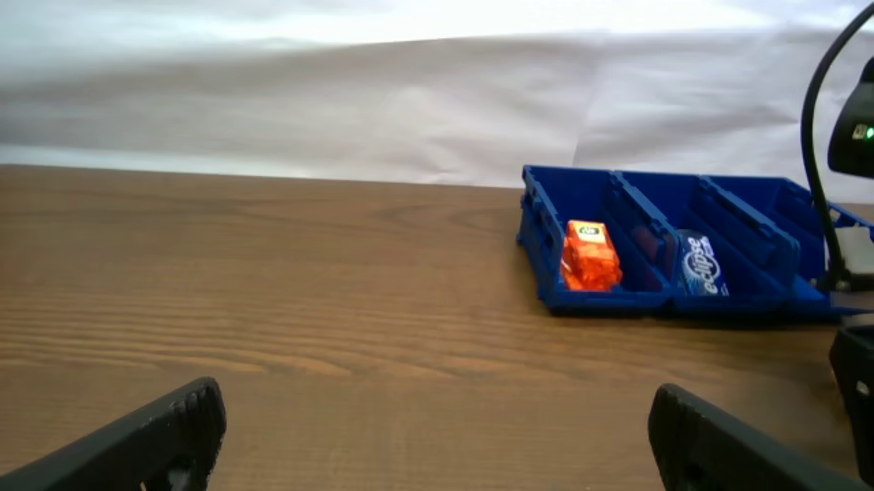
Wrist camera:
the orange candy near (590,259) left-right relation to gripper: Right
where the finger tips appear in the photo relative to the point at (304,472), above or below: Above
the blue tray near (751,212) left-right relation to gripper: Right
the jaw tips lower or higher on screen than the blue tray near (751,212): Lower
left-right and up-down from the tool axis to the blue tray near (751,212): Right 0.277 m / down 0.077 m
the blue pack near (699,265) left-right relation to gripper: Right
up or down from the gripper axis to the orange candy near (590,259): Down
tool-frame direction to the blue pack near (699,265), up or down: Down
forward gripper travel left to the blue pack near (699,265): 0.297 m
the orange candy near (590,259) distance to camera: 0.394 m
